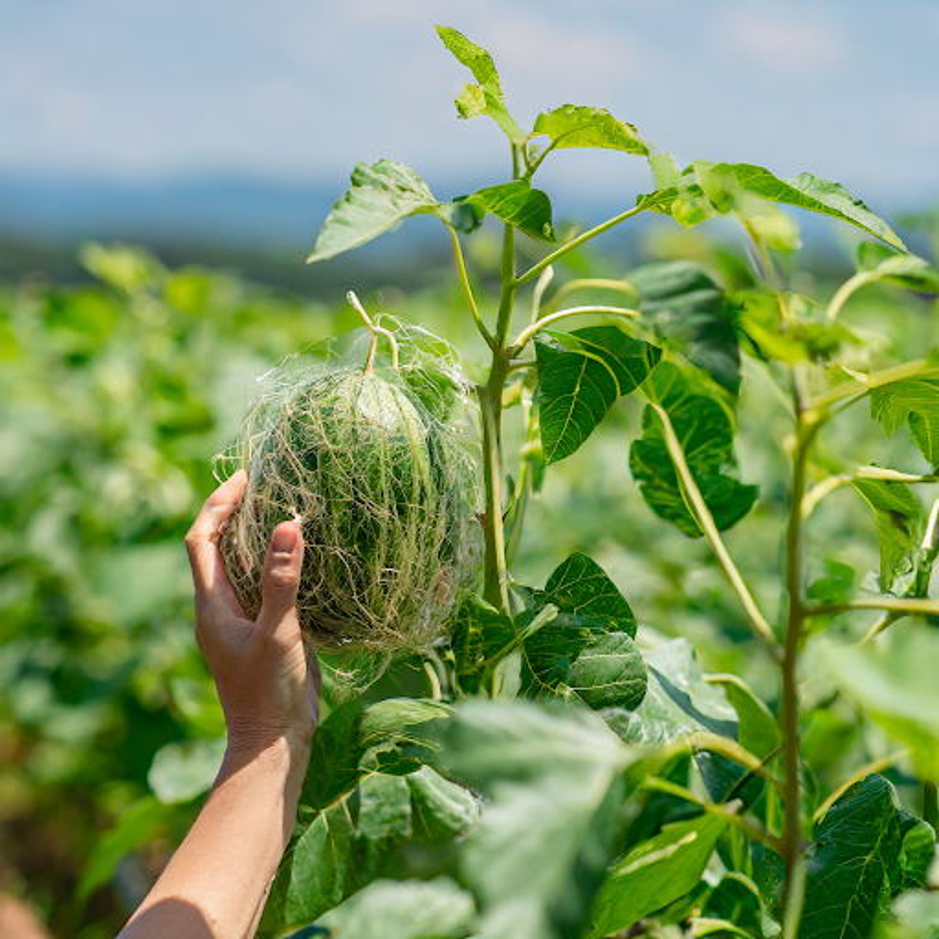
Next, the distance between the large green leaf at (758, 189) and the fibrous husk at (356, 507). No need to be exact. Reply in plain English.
I get 30 centimetres.
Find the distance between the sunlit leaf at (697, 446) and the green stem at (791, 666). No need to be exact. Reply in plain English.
Close to 27 centimetres.
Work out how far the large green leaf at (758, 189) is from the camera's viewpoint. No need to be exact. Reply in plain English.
About 71 centimetres.
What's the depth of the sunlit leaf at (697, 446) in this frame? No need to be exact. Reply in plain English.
Close to 90 centimetres.
